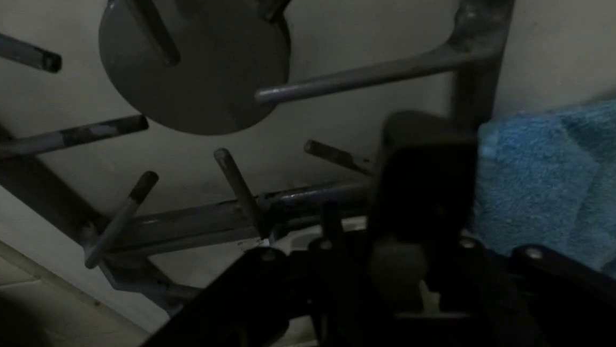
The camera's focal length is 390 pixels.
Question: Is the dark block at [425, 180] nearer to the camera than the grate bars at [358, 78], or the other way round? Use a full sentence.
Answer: Of the dark block at [425, 180] and the grate bars at [358, 78], the one nearer the lens is the dark block.

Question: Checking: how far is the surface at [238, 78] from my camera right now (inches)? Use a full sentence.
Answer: The camera sees the surface at [238, 78] at a depth of 7.1 inches.

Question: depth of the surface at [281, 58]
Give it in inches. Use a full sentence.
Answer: Looking through the camera, the surface at [281, 58] is about 7.0 inches away.

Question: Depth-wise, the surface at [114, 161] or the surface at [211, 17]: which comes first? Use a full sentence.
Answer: When the surface at [114, 161] and the surface at [211, 17] are compared by distance to the camera, the closer is the surface at [211, 17].

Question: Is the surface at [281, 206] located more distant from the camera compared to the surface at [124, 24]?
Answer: yes

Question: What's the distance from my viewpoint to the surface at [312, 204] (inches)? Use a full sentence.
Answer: In camera coordinates, the surface at [312, 204] has a depth of 9.8 inches.

